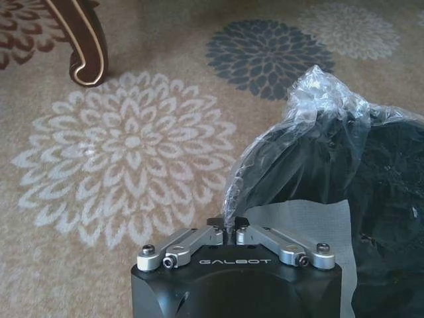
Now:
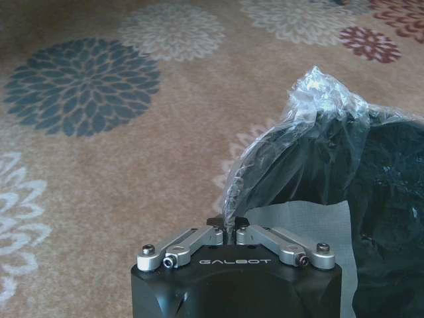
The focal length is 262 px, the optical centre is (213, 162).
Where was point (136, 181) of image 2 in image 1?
hidden
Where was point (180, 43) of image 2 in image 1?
[355, 42]
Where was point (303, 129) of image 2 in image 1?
moved
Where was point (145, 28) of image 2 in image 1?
[322, 22]
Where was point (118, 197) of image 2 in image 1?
hidden
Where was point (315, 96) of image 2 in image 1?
moved
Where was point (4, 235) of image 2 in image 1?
[203, 155]
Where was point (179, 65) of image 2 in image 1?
[353, 62]
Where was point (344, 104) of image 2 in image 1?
moved
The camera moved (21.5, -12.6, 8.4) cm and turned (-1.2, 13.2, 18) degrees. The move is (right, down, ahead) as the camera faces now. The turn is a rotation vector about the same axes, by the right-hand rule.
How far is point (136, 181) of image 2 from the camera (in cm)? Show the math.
In image 1: hidden, so can't triangulate
Depth ≈ 53.4 cm
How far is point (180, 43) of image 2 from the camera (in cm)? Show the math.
In image 1: (355, 42)
Lens distortion: small
Corrected for the turn = (355, 42) rotated by (1.2, -13.2, -18) degrees = (246, 18)
Disparity in x = 246 - 180 = 66 px
Pixels from centre = 246 - 213 = 33 px
Depth = (focal length * move right - pixels from centre * move ahead) / disparity = (262 * 21.5 - 33 * 8.4) / 66 = (5633 - 277.2) / 66 = 5355.8 / 66 = 81.1 cm
